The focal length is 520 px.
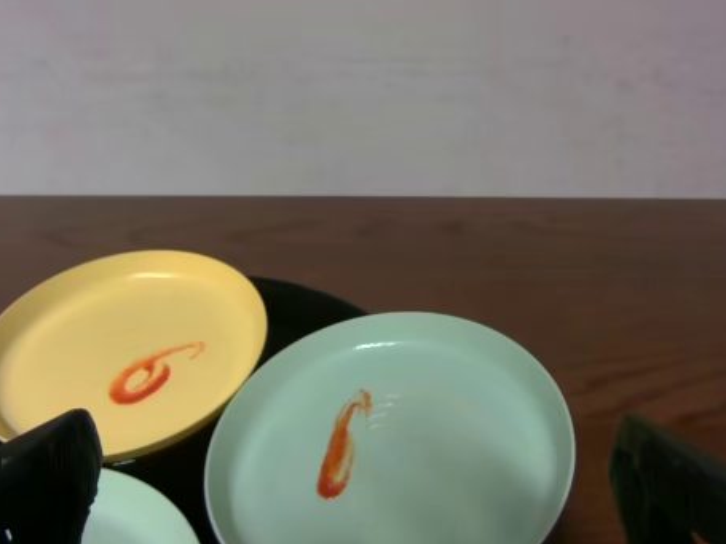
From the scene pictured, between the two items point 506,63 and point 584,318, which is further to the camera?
point 506,63

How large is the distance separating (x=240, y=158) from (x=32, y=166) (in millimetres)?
248

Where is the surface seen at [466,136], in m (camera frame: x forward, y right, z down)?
(0.576, 0.115, -0.151)

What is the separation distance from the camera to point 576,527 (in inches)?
10.32

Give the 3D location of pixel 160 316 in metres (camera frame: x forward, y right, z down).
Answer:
(0.375, -0.149, 0.033)

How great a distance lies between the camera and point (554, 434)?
0.260 metres

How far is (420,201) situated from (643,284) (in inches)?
9.85

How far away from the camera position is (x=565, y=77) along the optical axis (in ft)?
1.796

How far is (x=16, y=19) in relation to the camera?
50.9cm

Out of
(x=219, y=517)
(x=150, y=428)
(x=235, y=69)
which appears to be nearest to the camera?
(x=219, y=517)

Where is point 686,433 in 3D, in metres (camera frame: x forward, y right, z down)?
(0.317, 0.196, 0.097)

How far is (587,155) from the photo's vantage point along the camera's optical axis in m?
0.593

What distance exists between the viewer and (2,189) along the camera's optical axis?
0.606 m

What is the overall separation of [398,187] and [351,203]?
5.7 cm

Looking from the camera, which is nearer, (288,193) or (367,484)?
(367,484)

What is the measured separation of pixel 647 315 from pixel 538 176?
9.29 inches

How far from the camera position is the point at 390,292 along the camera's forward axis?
0.444m

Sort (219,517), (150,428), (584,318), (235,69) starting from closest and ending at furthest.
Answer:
(219,517) < (150,428) < (584,318) < (235,69)

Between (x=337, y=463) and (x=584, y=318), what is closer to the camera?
(x=337, y=463)

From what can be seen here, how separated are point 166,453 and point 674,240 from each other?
0.511 metres

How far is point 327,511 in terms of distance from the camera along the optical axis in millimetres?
255

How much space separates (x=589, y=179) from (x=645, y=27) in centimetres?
16.3

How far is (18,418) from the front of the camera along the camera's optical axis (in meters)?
0.296
